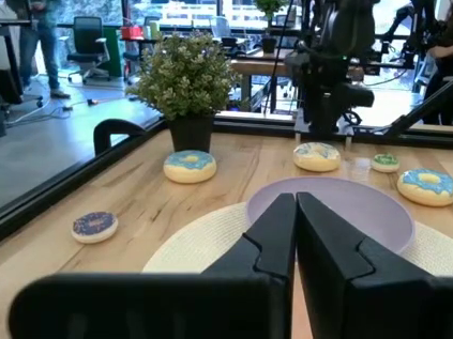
[request] With x set to the small blue-iced donut at <191, 164>'s center column, would img[:, :x] contain the small purple donut at <95, 221>'s center?
[reply] Yes.
[request] A gripper sweeps horizontally across the image from the right edge to the left edge. Which does it pass first, the small purple donut at <95, 221> or the small blue-iced donut at <191, 164>?
[reply] The small blue-iced donut.
[request] If you cropped rows off the bottom of the photo one at a time, which of the small blue-iced donut at <191, 164> or the small purple donut at <95, 221> would disappear first?
[reply] The small purple donut.
[request] When the purple plate at <372, 211> is dragged toward the photo's centre, which side of it leads, left or right?
[reply] Left.
